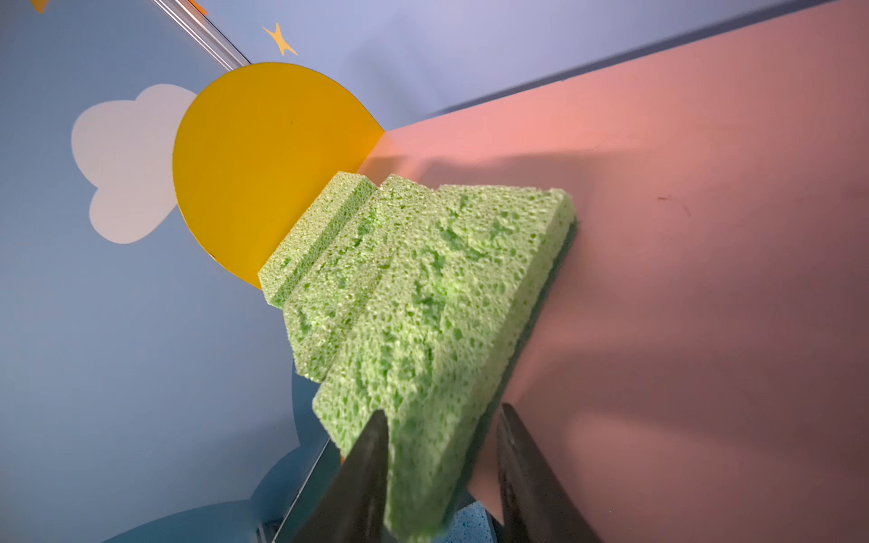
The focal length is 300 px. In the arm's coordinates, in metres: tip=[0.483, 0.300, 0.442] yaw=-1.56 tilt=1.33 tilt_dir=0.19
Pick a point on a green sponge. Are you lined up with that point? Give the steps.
Green sponge: pixel (348, 189)
Where the gripper would land if lowered straight down: (435, 424)
Offset right in the picture ≈ -0.079 m
Offset up in the picture ≈ 0.179 m
Picture right, in the arm's axes = (cos(yaw), sin(yaw)) = (cos(-1.56), sin(-1.56)) = (0.011, -1.000)
Picture up, in the arm's axes = (-sin(yaw), cos(yaw)) = (1.000, 0.011)
Move = offset right · picture right + offset up · picture up = -0.079 · (0.011, -1.000) + 0.179 · (1.000, 0.011) = (0.178, 0.081) m
New position = tip + move = (0.483, 0.300) + (0.178, 0.081) = (0.661, 0.381) m
Length of the move = √(0.178² + 0.081²) = 0.196 m
Lined up (within 0.02 m)? 0.196 ≥ 0.02, so no
